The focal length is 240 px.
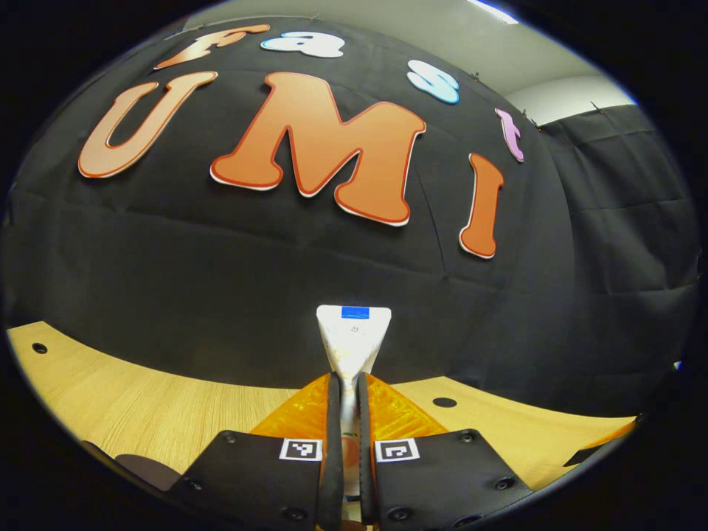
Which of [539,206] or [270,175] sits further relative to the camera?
[539,206]

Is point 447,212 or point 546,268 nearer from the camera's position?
point 447,212

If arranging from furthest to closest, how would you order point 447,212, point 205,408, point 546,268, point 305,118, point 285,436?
point 546,268
point 447,212
point 305,118
point 205,408
point 285,436

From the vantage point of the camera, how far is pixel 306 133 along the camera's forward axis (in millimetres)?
380

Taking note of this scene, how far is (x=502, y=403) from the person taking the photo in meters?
0.404

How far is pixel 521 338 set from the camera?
2.186ft

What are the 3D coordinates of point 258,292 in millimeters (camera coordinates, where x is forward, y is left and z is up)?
(386, 167, -53)

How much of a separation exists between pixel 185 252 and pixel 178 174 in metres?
0.161

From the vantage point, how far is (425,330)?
1.790 feet

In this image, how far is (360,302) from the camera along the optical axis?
46.5cm

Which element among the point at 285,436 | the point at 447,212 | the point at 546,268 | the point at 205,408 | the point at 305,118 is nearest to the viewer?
the point at 285,436

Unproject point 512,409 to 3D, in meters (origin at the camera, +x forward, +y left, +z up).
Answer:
(0.361, -0.383, -0.384)

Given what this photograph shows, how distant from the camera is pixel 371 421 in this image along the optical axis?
80mm

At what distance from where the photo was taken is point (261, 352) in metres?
0.398

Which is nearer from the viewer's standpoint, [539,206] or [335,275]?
[335,275]

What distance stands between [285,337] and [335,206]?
29.2 cm

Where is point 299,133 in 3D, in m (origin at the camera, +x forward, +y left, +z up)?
(0.375, 0.102, 0.286)

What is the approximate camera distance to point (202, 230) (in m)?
0.335

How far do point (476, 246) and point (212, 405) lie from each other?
73.1 cm

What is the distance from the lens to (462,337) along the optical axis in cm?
60.8

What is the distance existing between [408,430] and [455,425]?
41.1 centimetres

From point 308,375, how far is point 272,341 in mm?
117

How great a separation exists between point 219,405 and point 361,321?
0.363m
